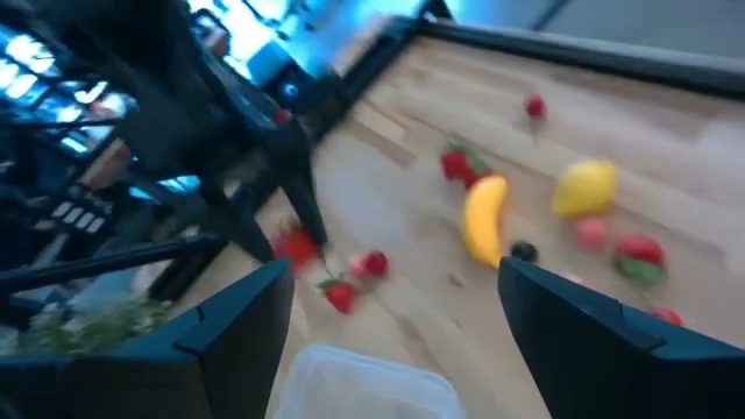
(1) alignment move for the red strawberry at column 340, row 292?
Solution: left by 5 cm and down by 19 cm
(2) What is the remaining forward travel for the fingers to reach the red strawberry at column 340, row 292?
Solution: about 27 cm
